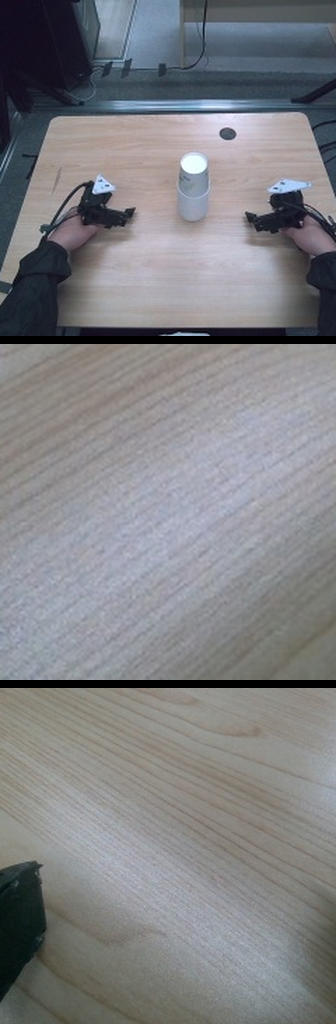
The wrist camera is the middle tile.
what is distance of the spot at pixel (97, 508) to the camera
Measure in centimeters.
10.5
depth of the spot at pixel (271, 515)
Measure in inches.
4.3
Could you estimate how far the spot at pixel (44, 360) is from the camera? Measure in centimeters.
11.8
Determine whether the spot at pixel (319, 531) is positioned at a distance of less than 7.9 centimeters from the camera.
no
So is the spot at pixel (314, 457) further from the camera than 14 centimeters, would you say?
no
